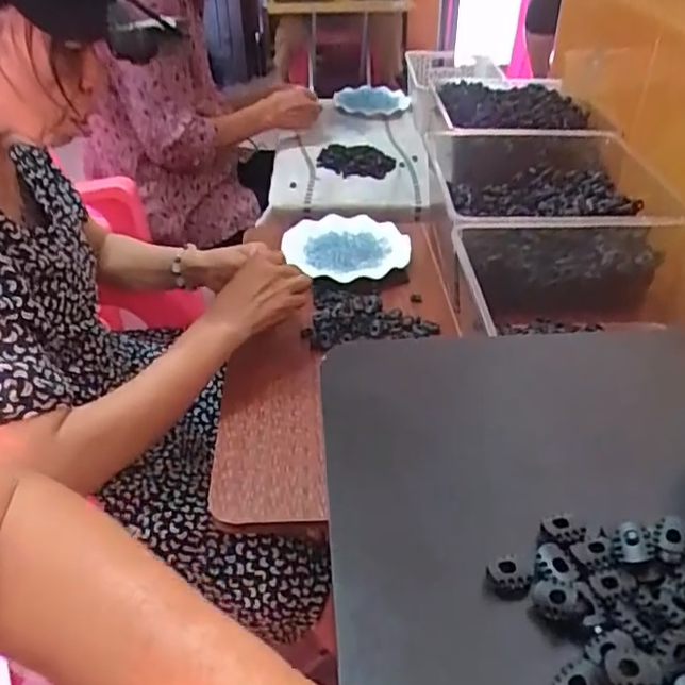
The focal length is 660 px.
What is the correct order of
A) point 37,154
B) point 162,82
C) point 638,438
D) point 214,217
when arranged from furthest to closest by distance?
point 214,217, point 162,82, point 37,154, point 638,438

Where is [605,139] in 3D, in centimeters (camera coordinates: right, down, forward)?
(43.1, -33.2, 108.2)

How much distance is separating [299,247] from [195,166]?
1.443 feet

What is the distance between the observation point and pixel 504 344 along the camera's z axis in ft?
1.59

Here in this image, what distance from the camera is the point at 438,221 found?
1.19 meters

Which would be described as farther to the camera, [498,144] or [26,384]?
[498,144]

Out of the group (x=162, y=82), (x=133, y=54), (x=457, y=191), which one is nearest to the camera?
(x=133, y=54)

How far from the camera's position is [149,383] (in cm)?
65.9

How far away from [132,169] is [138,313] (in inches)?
17.04

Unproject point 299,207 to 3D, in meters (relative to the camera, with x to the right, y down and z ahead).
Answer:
(-0.081, -0.254, 1.247)

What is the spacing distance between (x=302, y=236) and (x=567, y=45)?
41.05 inches

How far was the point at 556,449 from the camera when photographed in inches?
22.80

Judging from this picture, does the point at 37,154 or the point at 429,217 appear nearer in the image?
the point at 37,154

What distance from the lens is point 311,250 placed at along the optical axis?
100.7 centimetres

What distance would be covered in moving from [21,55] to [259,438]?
1.435 feet

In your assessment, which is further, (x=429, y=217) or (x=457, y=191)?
(x=429, y=217)

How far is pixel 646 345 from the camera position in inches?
19.60

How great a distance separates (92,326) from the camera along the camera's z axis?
0.83 meters

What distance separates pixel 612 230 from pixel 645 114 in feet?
1.89

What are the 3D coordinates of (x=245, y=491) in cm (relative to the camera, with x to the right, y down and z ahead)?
(-9.4, 14.4, 63.6)

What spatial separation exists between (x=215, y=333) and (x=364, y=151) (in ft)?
2.78

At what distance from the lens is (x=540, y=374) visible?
0.51 m

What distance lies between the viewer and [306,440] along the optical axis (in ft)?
2.26
